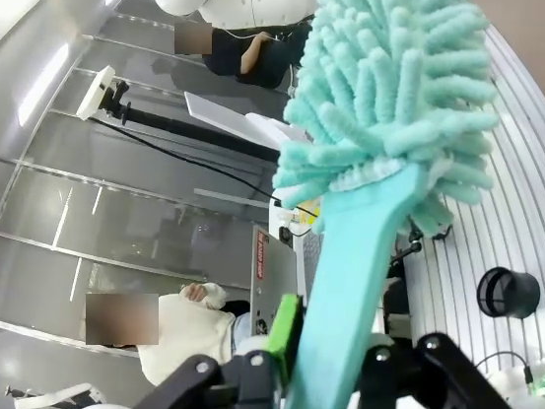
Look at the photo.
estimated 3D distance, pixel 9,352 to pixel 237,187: 7 ft
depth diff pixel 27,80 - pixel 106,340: 3 ft
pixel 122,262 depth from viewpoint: 8 ft
